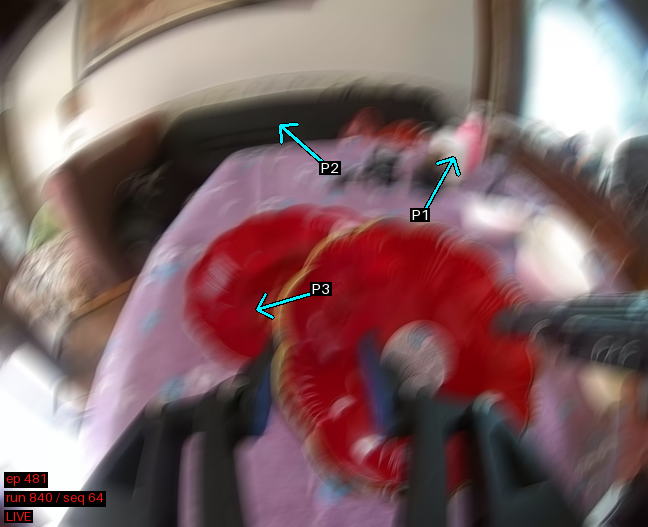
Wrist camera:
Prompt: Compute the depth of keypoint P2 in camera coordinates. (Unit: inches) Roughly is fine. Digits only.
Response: 50

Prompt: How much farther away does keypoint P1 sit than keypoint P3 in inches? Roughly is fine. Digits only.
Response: 7

